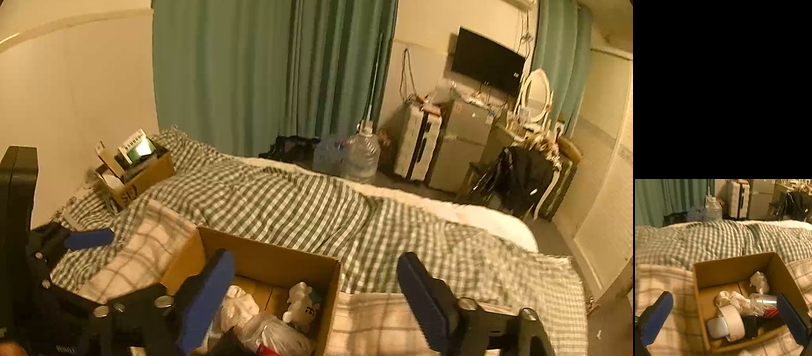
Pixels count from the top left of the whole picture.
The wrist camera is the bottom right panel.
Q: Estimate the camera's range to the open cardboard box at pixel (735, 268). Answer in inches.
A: Around 12.5 in.
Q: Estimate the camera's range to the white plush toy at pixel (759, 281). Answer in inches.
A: Around 12.9 in.
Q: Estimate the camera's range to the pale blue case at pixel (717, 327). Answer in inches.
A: Around 8.9 in.
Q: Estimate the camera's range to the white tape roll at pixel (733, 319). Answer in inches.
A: Around 8.6 in.
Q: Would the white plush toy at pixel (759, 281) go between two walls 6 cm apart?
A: yes
